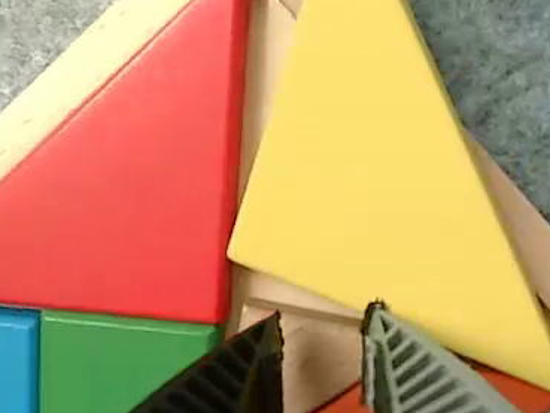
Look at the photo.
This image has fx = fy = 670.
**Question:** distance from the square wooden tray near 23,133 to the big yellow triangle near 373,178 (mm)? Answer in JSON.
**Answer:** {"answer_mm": 67}

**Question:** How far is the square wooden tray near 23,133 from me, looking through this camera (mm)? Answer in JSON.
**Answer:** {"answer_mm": 132}

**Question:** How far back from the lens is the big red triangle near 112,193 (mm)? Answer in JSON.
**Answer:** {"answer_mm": 130}

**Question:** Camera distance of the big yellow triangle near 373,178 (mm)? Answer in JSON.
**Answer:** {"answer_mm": 120}

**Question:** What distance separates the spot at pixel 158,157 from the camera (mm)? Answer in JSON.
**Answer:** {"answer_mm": 128}

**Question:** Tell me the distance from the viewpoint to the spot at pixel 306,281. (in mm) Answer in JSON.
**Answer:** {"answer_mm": 126}

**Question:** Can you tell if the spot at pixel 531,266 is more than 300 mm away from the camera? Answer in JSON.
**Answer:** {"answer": false}

